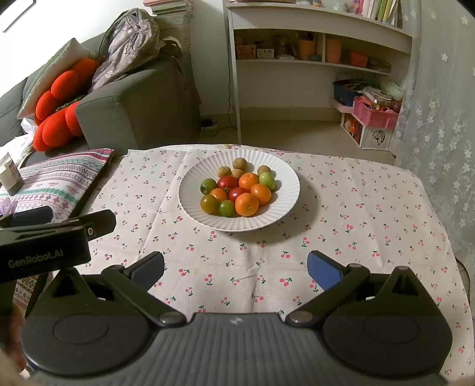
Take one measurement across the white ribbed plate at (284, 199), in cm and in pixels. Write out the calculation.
Physical size ≈ 20.9 cm
Edges: (178, 190), (299, 190)
Apparent size = 299 − 178 = 121 px
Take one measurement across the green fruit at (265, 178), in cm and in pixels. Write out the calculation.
Physical size ≈ 3.2 cm
Edges: (260, 175), (275, 185)
Apparent size = √((275 − 260)² + (185 − 175)²) = 18 px
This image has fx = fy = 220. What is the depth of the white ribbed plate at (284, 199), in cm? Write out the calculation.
Distance from the camera = focal length × physical size ÷ apparent size = 220 × 20.9 ÷ 121 = 38.0 cm
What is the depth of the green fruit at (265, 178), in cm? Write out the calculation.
Distance from the camera = focal length × physical size ÷ apparent size = 220 × 3.2 ÷ 18 = 39.1 cm
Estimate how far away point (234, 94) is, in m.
1.079
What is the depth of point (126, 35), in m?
0.643
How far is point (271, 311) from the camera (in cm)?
26.2
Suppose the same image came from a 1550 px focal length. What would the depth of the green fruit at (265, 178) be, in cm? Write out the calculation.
Distance from the camera = focal length × physical size ÷ apparent size = 1550 × 3.2 ÷ 18 = 275.6 cm
